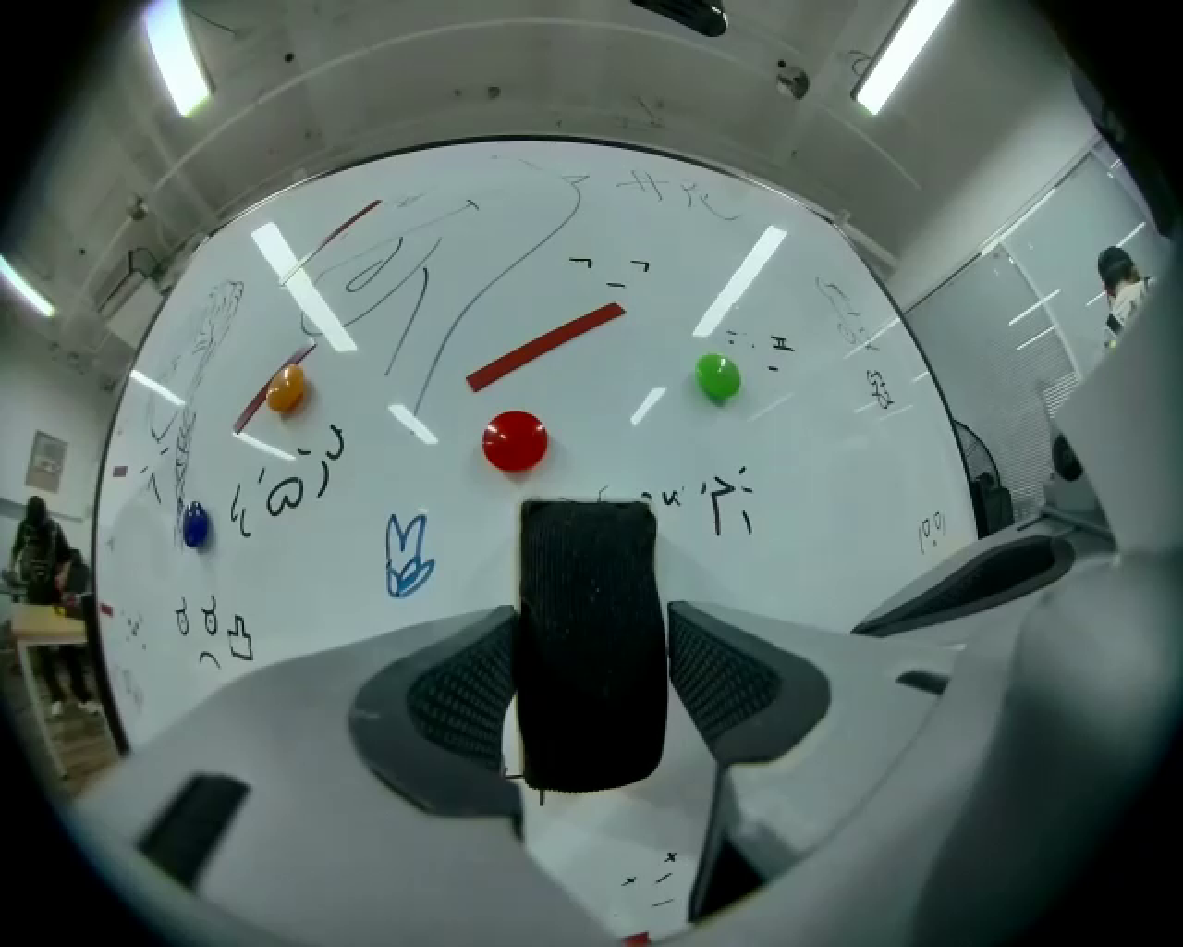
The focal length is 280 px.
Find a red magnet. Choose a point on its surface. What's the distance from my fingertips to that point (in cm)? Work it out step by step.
Where the fingertips would meet: at (613, 600), depth ≈ 11.0 cm
Red magnet: at (514, 435), depth ≈ 12.3 cm
Forward = object depth - fingertip depth = 12.3 - 11.0 = 1.3 cm
Right of the fingertips ≈ -4.4 cm
Down from the fingertips ≈ -7.0 cm
Distance = sqrt(forward^2 + right^2 + down^2) = sqrt(1.3^2 + (-4.4)^2 + (-7.0)^2) = 8.4 cm
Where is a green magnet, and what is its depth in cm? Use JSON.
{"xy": [716, 372], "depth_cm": 15.0}
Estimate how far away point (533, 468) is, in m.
0.129
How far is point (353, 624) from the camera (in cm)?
9.6
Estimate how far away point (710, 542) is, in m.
0.134
